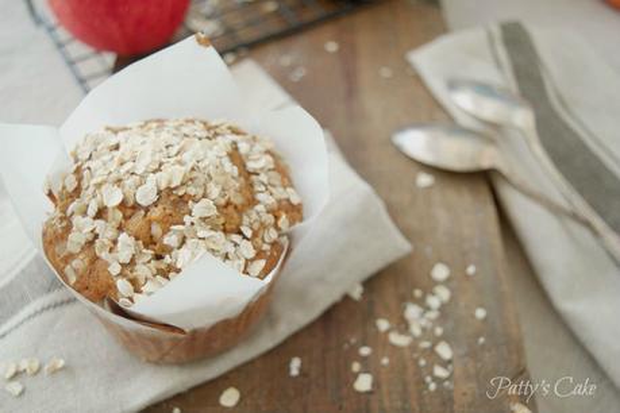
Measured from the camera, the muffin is 32.0 centimeters away.
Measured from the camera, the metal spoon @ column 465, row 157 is 41.3 centimeters away.
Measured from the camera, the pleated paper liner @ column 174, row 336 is 32.4 centimeters away.
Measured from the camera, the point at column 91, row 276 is 31.6 centimeters away.
